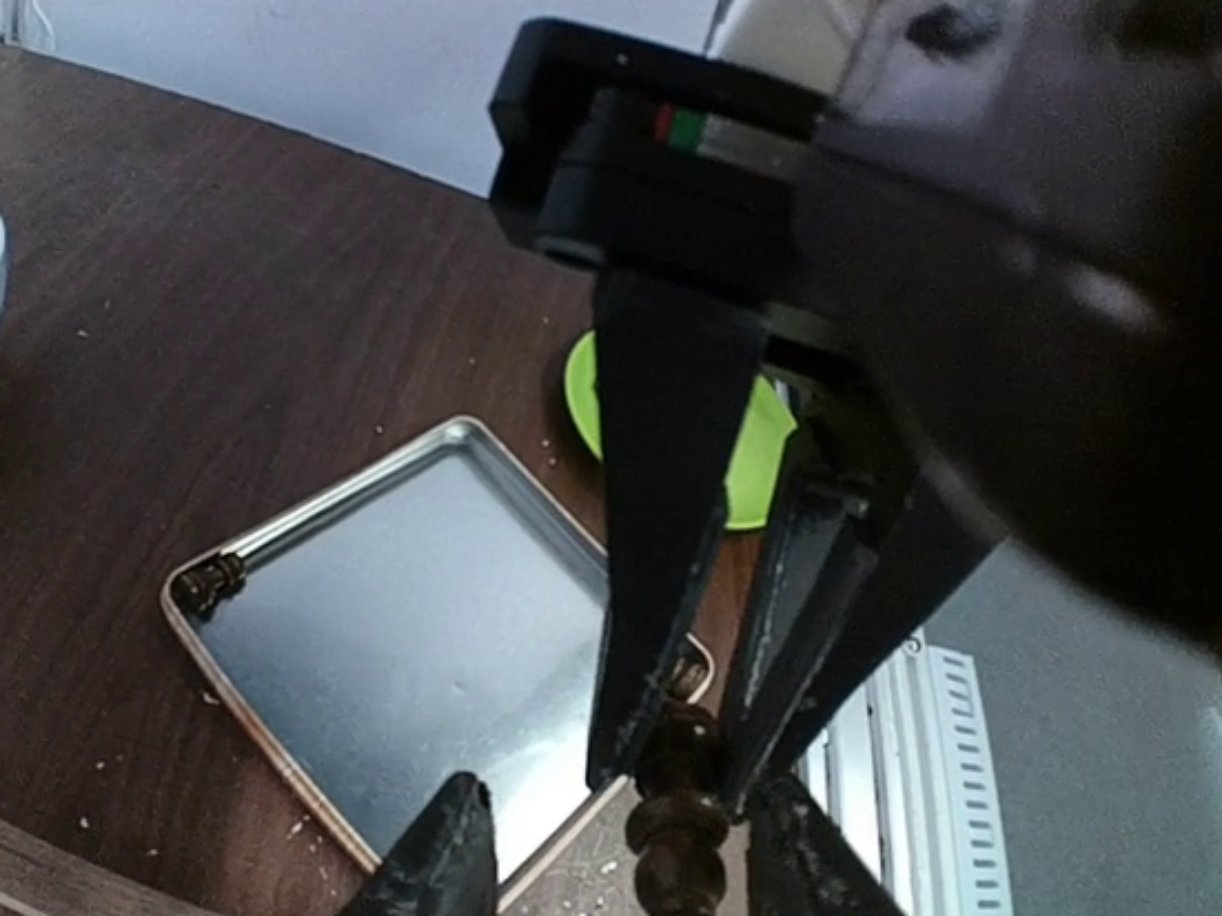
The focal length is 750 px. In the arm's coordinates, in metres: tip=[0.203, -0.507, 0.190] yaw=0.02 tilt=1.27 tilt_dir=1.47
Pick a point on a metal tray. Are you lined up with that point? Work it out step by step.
Metal tray: at (398, 633)
Where the gripper would land if lowered straight down: (616, 815)
Error right in the image ≈ -0.029 m
Error up in the image ≈ 0.115 m
Image right, in the arm's axes = (cos(yaw), sin(yaw)) = (cos(0.02), sin(0.02)) = (1.000, 0.020)
Image up, in the arm's axes = (-sin(yaw), cos(yaw)) = (-0.020, 1.000)
Move = error right * image right + error up * image up = -0.029 * (1.000, 0.020) + 0.115 * (-0.020, 1.000) = (-0.031, 0.114) m
New position = tip + move = (0.203, -0.507) + (-0.031, 0.114) = (0.172, -0.393) m
Distance to move = sqrt((-0.031)^2 + 0.114^2) = 0.118 m
Lined up (within 0.02 m)? 0.118 >= 0.02, so no
